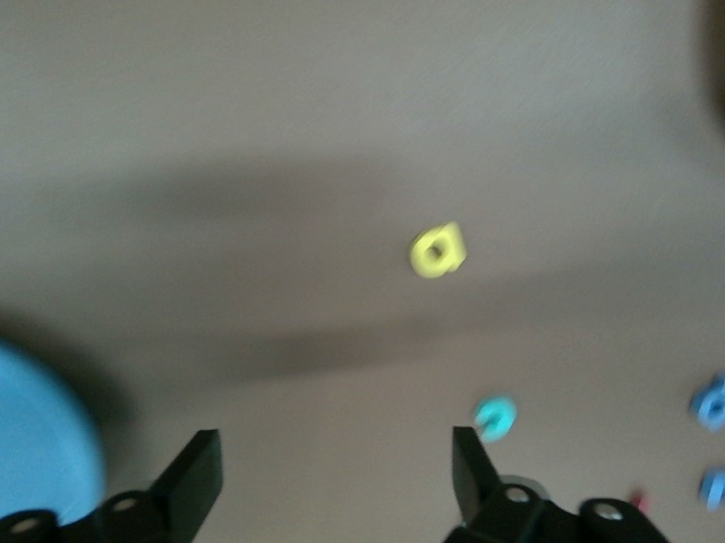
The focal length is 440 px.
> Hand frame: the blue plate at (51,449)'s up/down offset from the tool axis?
59 mm down
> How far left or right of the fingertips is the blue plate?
191 mm left
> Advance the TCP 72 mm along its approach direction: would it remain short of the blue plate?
Yes
